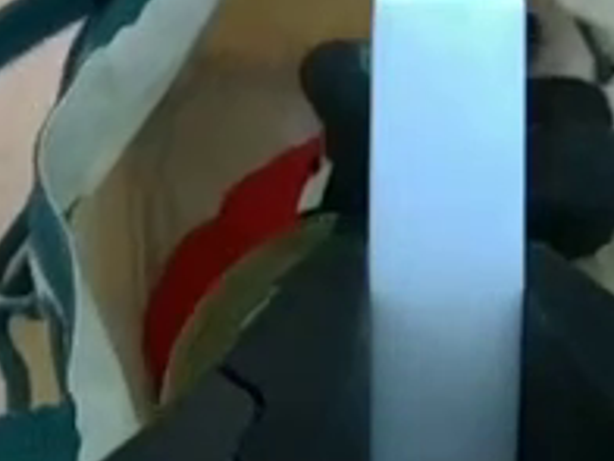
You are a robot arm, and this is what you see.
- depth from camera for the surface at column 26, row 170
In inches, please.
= 13.1
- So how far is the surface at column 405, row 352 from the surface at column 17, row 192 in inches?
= 10.3
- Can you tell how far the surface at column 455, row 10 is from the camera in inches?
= 3.5
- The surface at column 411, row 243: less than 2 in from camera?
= No.
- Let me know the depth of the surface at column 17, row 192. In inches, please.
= 13.0
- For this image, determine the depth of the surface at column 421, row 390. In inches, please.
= 3.6
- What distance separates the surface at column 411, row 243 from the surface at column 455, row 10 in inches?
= 0.8
